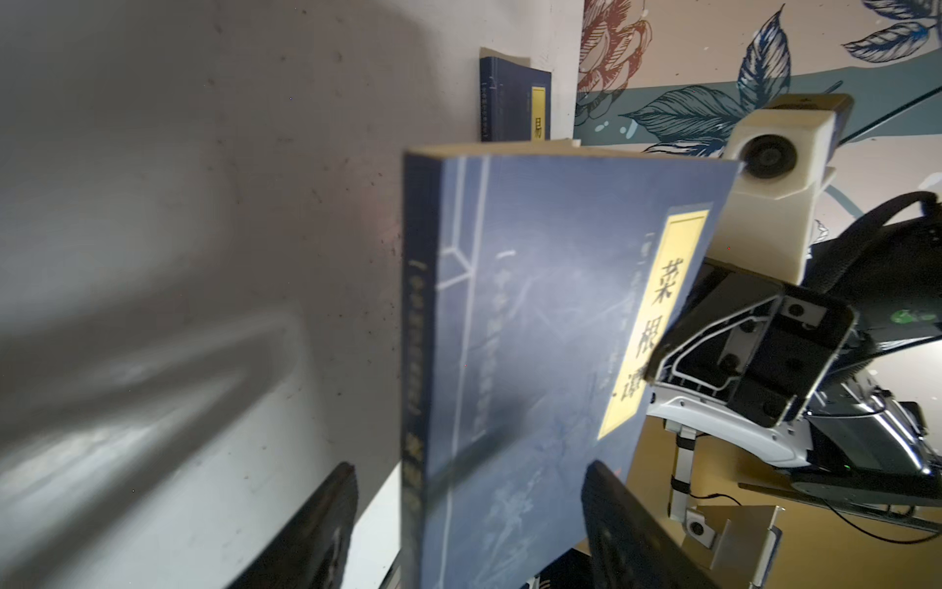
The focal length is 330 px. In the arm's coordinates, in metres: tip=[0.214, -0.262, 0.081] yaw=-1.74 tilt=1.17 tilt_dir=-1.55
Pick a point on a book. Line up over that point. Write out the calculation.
Book: at (557, 238)
Spot straight below the gripper: (292, 416)
Gap right in the image ≈ 0.005 m
Gap up in the image ≈ 0.064 m
Image right, in the arm's axes = (cos(yaw), sin(yaw)) = (cos(-1.74), sin(-1.74)) = (-0.168, -0.986)
Image up, in the arm's axes = (-sin(yaw), cos(yaw)) = (0.986, -0.168)
Move = gap right · image right + gap up · image up = 0.005 · (-0.168, -0.986) + 0.064 · (0.986, -0.168) = (0.062, -0.016) m
New position = tip + move = (0.214, -0.262) + (0.062, -0.016) = (0.276, -0.278) m
Length of the move = √(0.062² + (-0.016)²) = 0.064 m
Lined up already (within 0.02 m)? 0.064 ≥ 0.02, so no
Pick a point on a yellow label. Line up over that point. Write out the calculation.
Yellow label: at (685, 226)
Spot straight below the gripper: (292, 416)
Gap right in the image ≈ 0.061 m
Gap up in the image ≈ 0.062 m
Image right, in the arm's axes = (cos(yaw), sin(yaw)) = (cos(-1.74), sin(-1.74)) = (-0.168, -0.986)
Image up, in the arm's axes = (-sin(yaw), cos(yaw)) = (0.986, -0.168)
Move = gap right · image right + gap up · image up = 0.061 · (-0.168, -0.986) + 0.062 · (0.986, -0.168) = (0.051, -0.071) m
New position = tip + move = (0.214, -0.262) + (0.051, -0.071) = (0.265, -0.333) m
Length of the move = √(0.051² + (-0.071)²) = 0.087 m
Lined up already (within 0.02 m)? 0.087 ≥ 0.02, so no
